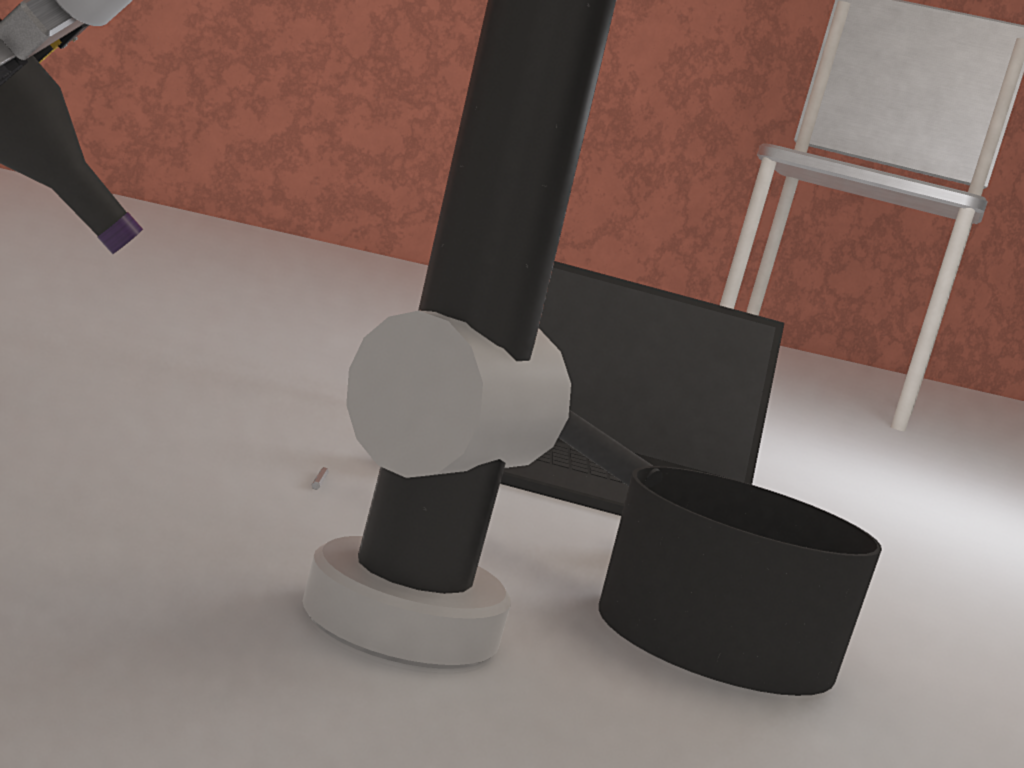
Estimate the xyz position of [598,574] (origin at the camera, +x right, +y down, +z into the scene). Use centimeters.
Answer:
(6.4, 14.1, 96.6)

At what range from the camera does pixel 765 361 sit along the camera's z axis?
1.42 m

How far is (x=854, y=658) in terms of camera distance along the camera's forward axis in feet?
3.04

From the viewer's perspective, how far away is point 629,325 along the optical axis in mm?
1420

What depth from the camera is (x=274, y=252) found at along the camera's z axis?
104.46 inches

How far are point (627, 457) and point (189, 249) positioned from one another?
155.9 cm

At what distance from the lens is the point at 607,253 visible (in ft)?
11.73

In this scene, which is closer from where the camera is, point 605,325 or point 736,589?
point 736,589

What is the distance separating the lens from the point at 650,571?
82.3 centimetres

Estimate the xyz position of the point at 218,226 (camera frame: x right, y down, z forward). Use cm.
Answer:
(-65.0, -34.9, 288.8)

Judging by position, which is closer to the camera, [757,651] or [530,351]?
[530,351]

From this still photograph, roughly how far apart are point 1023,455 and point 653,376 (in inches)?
59.63

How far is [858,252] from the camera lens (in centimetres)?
394.0

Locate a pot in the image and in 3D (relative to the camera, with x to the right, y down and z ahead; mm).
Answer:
(728,574), at (132, 116, 794)

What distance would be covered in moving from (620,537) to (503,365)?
219mm

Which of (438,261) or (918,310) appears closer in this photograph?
(438,261)

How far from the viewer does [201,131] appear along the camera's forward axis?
304.0 cm

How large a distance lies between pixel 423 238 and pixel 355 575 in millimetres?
2677
